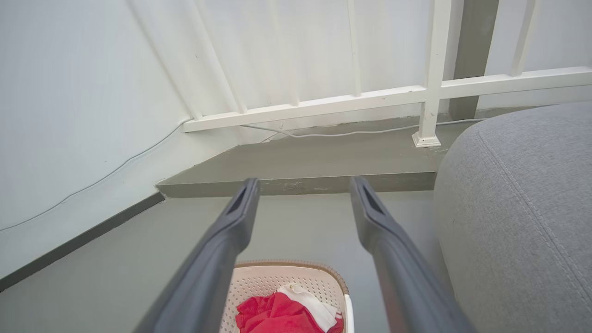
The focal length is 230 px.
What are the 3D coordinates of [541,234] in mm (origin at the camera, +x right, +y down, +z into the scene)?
(241, 68, 212)

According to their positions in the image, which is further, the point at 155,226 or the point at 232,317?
the point at 155,226

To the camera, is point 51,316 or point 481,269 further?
point 51,316

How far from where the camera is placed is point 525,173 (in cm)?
25.6

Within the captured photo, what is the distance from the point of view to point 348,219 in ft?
2.124

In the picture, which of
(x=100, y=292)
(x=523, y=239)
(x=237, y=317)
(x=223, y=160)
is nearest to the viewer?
(x=523, y=239)

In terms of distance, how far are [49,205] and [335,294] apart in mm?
975

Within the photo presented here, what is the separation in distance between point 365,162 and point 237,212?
2.237ft

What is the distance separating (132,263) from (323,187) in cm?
66.1

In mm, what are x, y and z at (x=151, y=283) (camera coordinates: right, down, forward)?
(-413, 338, 630)

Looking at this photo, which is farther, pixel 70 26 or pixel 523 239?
pixel 70 26

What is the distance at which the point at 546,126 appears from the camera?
284mm

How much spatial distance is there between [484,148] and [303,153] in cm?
58.4

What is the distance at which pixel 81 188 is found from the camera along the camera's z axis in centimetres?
76.5

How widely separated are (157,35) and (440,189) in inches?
34.62

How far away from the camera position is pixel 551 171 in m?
0.239

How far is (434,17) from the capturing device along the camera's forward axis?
52.7 centimetres

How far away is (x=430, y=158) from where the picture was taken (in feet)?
2.200

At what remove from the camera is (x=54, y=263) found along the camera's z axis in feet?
2.580

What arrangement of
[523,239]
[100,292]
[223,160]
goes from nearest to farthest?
[523,239], [100,292], [223,160]

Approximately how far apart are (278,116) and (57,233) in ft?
2.984

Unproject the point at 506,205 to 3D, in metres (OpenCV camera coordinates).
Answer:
(0.244, 0.046, 0.256)

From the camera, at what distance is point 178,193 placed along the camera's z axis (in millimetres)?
910
